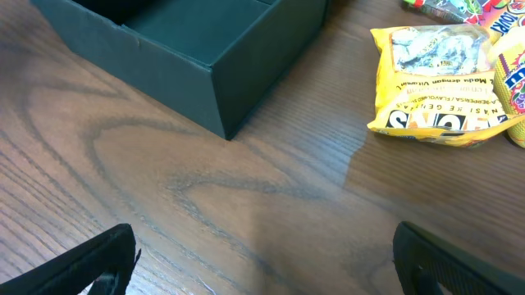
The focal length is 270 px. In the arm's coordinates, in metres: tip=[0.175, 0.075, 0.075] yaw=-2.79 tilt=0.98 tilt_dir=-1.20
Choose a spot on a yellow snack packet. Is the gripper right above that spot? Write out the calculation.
Yellow snack packet: pixel (438, 105)
Spot straight below the gripper: (263, 272)
Error right in the image ≈ 0.124 m
Error up in the image ≈ 0.104 m
Image right, in the arm's axes = (cos(yaw), sin(yaw)) = (cos(-2.79), sin(-2.79)) = (-0.939, -0.344)
Image up, in the arm's axes = (-sin(yaw), cos(yaw)) = (0.344, -0.939)
Move = error right · image right + error up · image up = 0.124 · (-0.939, -0.344) + 0.104 · (0.344, -0.939) = (-0.081, -0.140) m
Target = tip + move = (0.175, 0.075) + (-0.081, -0.140) = (0.094, -0.065) m
Distance to move = √((-0.081)² + (-0.140)²) = 0.162 m
Lined up (within 0.02 m)? 0.162 ≥ 0.02, so no
